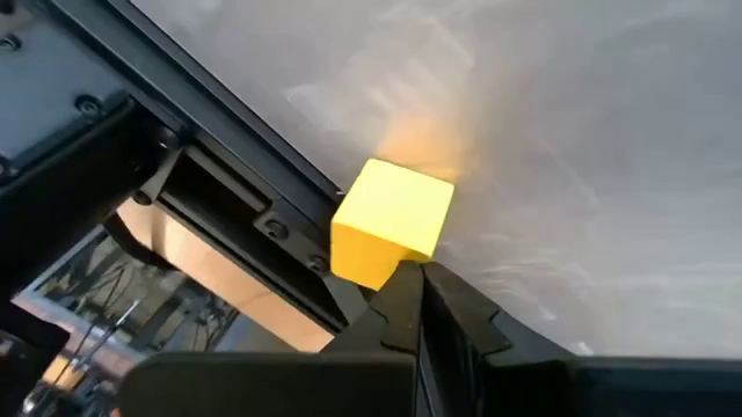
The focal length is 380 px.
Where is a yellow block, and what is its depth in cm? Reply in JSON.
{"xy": [392, 220], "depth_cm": 11.0}
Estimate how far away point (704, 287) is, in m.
0.119
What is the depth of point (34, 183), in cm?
9.1
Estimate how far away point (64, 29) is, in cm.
11.0
